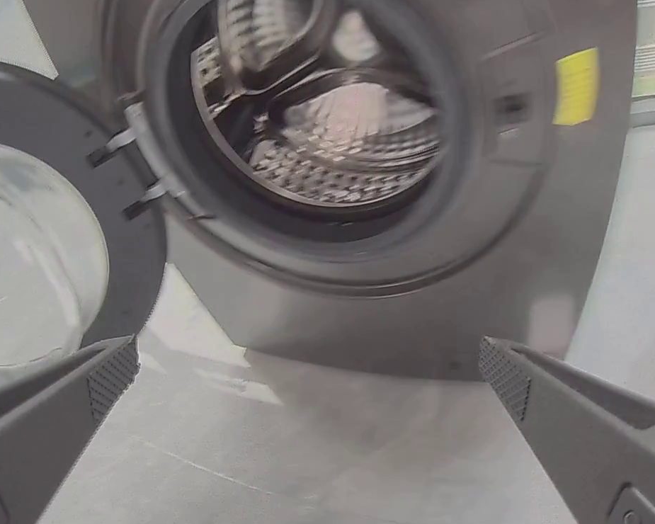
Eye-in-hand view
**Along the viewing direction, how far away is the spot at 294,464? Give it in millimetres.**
584 millimeters

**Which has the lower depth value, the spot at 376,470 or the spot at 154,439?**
the spot at 376,470

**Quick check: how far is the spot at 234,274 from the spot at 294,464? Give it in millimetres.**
326 millimeters

